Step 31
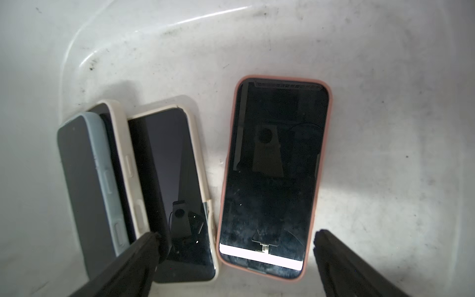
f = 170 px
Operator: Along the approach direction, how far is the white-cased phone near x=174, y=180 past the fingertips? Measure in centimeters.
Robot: 5.7cm
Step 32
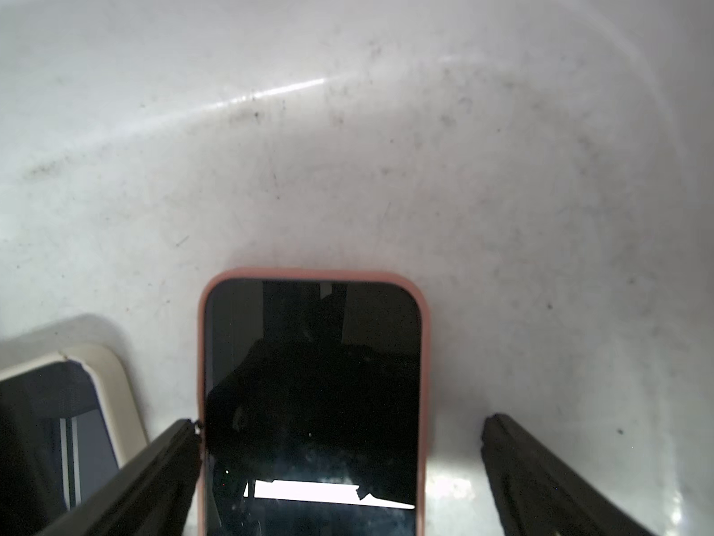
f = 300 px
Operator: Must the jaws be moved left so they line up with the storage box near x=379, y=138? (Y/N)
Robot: N
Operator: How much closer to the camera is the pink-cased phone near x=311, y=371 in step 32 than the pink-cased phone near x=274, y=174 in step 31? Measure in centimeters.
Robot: 3.8cm
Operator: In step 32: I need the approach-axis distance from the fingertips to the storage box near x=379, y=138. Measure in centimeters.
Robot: 3.7cm
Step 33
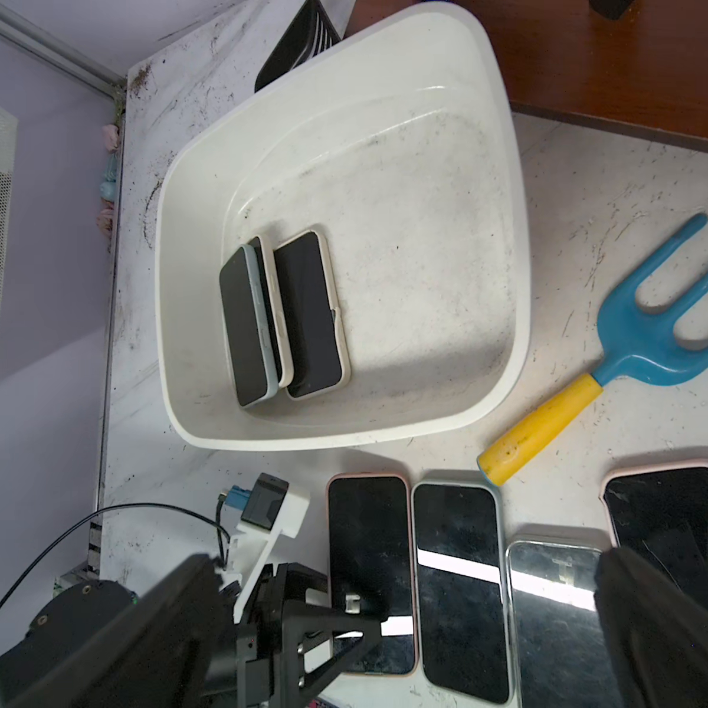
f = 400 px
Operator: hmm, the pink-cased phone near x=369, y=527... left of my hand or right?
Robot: left
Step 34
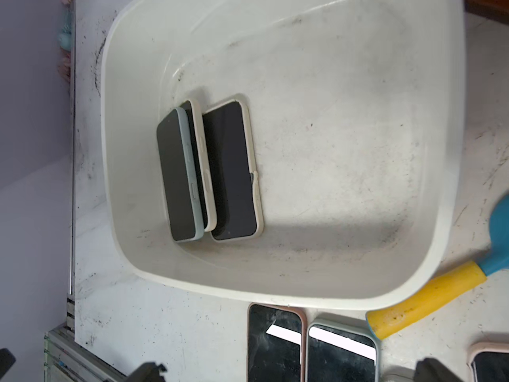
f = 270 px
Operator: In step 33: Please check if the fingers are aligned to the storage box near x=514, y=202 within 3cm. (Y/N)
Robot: N
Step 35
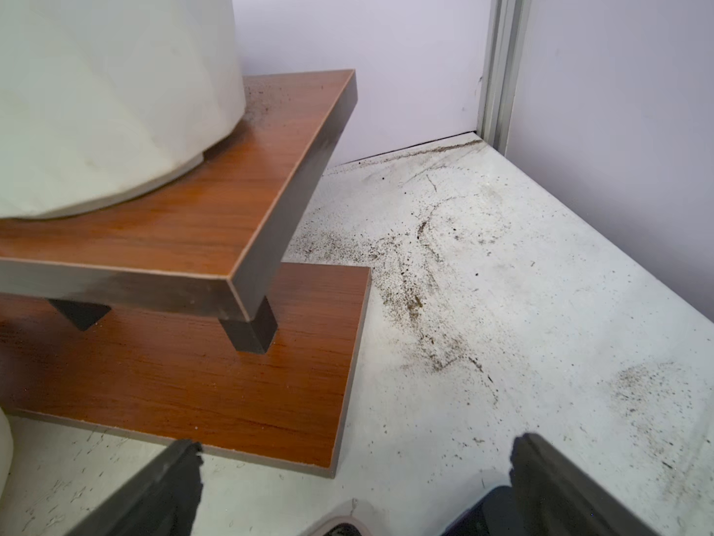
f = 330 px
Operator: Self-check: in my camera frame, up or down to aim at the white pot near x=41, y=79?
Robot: up
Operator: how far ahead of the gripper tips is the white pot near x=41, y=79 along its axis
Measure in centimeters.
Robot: 2.3cm
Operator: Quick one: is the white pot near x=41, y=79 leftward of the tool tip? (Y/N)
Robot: Y
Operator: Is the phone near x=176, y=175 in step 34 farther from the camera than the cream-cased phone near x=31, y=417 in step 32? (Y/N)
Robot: Y
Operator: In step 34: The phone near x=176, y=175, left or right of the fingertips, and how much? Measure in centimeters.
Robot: 14.2cm to the left
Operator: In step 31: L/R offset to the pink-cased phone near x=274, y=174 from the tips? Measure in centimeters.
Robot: 3.1cm to the right
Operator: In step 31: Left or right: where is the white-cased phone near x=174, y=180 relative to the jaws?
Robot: left
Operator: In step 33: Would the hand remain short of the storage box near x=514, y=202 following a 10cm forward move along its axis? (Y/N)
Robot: Y
